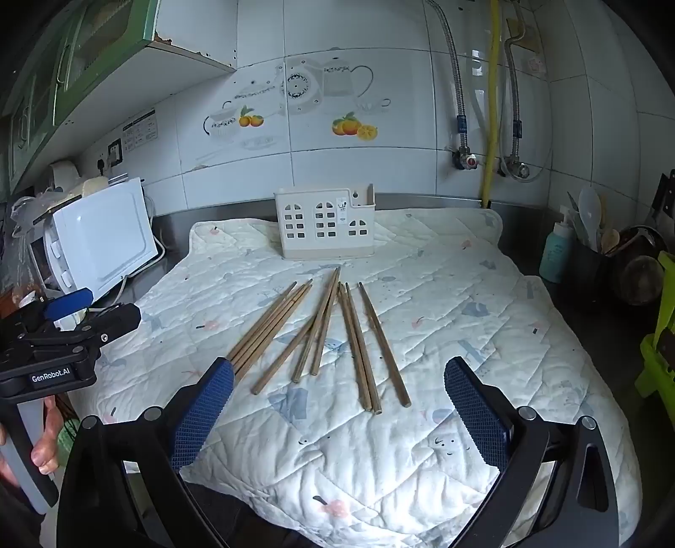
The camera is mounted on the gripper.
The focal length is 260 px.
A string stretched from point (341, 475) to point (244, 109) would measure 69.5 cm.
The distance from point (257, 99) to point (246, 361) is 56.5 cm.
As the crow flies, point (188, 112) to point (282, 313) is 60.6 cm.
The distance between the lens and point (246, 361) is 28.0 cm.
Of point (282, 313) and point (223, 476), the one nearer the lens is point (223, 476).
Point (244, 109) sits 48.6 cm from the camera.
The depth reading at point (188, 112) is 48.9 cm.
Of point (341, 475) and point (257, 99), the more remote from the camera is point (257, 99).
